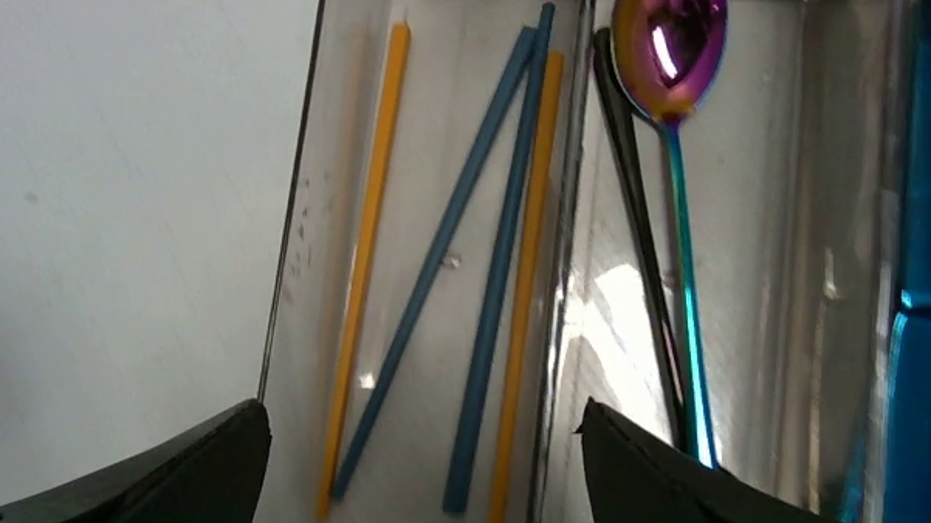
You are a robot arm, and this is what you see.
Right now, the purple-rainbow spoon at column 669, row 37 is 6.0 inches from the gripper tips.
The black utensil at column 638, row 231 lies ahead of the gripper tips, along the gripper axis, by 3.4 inches.
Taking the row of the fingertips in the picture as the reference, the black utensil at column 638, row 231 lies above it.
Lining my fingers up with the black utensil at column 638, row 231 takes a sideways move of 2.9 inches to the right.
